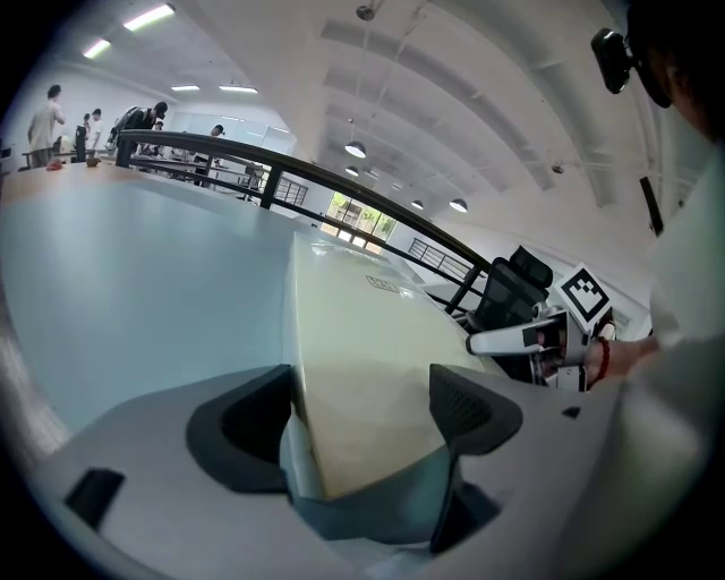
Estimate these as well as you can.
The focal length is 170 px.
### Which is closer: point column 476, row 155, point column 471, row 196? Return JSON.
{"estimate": "point column 476, row 155"}

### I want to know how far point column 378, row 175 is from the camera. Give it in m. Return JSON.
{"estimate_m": 5.54}

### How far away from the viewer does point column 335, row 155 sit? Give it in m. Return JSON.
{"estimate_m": 5.18}

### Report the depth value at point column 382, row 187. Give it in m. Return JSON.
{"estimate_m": 5.93}

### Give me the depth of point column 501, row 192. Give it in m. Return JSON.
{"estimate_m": 3.60}

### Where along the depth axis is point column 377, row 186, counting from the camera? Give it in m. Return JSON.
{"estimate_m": 5.92}

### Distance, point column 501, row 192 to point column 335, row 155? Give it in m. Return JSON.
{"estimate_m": 5.44}

